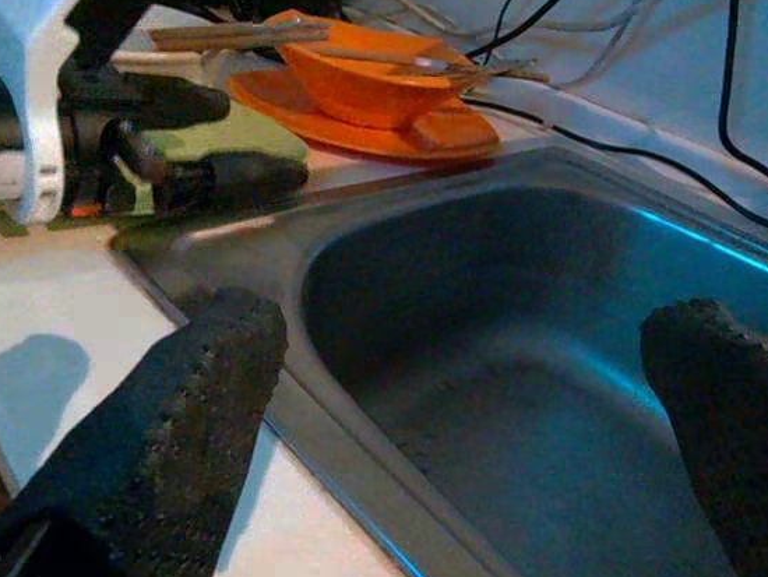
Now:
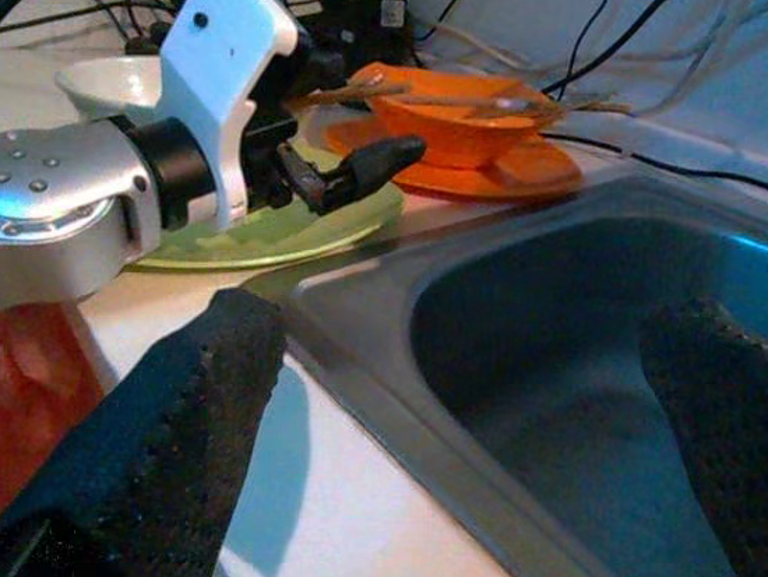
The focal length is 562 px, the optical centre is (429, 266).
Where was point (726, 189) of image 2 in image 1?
[639, 166]
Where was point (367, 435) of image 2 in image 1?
hidden
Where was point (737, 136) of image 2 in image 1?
[652, 113]
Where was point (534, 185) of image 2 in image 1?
[450, 149]
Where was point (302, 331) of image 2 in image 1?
[177, 289]
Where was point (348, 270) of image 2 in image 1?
[237, 226]
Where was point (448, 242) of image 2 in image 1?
[353, 202]
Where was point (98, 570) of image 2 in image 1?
on the gripper
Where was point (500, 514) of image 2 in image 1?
[370, 483]
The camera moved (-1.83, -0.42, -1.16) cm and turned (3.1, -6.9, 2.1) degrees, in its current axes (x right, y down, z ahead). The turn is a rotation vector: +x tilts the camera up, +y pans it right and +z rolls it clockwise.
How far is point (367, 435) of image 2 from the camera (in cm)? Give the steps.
Same point in image 1: hidden, so can't triangulate
Estimated depth ≈ 21.2 cm
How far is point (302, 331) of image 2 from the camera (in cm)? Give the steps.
Same point in image 1: (177, 289)
Lens distortion: small
Corrected for the turn = (177, 289) rotated by (-3.1, 6.9, -2.1) degrees = (255, 326)
Disparity in x = 255 - 302 = -47 px
Pixels from centre = 255 - 429 = -174 px
Depth = (focal length · move right - pixels from centre · move ahead) / disparity = (562 · (-1.83) - (-174) · (-1.16)) / (-47) = (-1028.46 - 201.84) / (-47) = -1230.3 / (-47) = 26.2 cm
